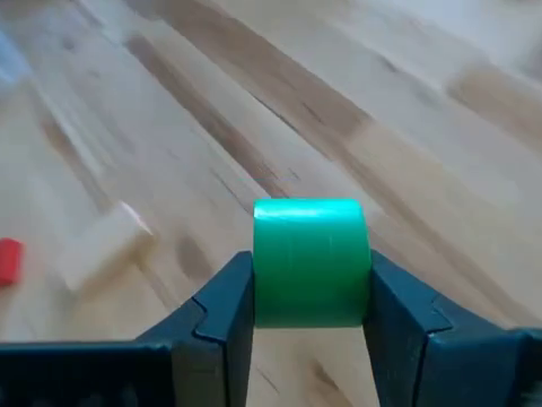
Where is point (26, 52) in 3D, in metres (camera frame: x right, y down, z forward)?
(-0.251, -0.155, 0.371)

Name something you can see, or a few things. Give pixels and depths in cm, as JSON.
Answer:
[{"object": "green block", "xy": [309, 254], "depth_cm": 9.4}]

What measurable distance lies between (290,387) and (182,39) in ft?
0.96

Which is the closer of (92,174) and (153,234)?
(153,234)

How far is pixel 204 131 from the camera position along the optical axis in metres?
0.28

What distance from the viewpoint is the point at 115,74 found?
32.8cm

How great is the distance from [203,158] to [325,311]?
0.19 metres

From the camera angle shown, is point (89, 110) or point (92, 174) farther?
point (89, 110)

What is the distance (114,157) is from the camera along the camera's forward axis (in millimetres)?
287

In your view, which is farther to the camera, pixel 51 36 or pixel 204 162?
pixel 51 36

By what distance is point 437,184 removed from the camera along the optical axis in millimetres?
221

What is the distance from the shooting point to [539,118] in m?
0.22

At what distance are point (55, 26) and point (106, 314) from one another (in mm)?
318

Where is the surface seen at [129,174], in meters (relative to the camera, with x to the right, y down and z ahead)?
(-0.108, -0.022, 0.277)

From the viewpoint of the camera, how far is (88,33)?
0.36m

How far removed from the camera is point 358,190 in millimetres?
231

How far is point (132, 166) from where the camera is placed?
27.9 centimetres

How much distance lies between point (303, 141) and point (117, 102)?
0.556 ft
